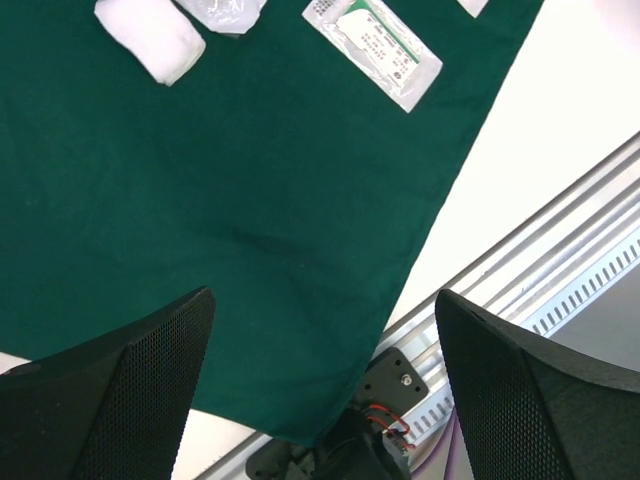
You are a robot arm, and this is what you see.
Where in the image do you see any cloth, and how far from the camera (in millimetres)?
x=241, y=180, 350 millimetres

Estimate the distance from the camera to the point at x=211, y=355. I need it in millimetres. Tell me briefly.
Around 370 millimetres.

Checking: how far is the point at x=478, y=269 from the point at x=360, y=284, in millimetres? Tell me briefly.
It's about 133 millimetres.

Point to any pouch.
x=375, y=45

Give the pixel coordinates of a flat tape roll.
This image doesn't seem to have a flat tape roll in it.

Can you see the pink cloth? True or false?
False

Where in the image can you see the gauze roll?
x=151, y=38

